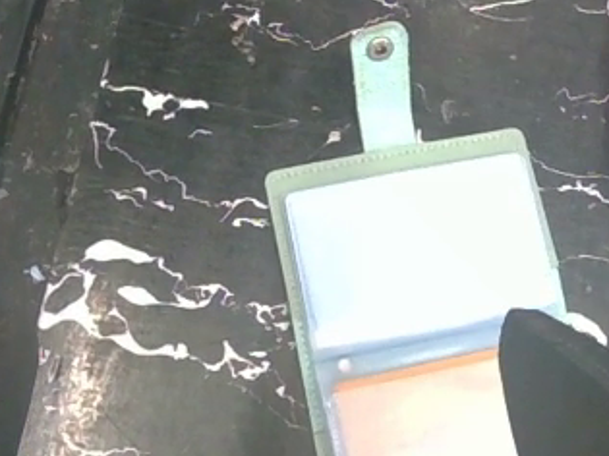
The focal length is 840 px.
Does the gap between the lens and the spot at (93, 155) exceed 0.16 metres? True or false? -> True
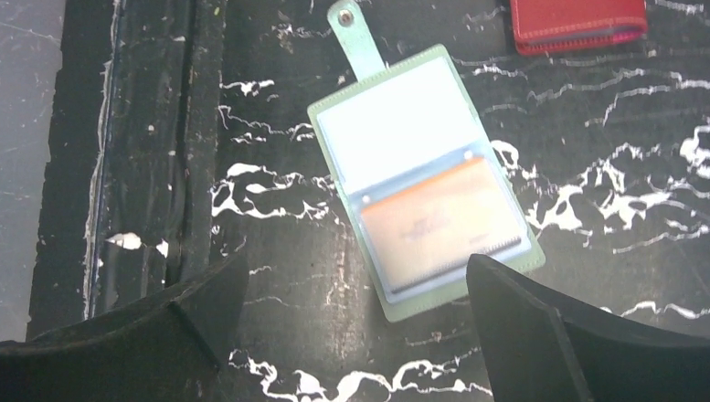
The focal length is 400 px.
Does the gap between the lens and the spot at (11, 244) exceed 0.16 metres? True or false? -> True
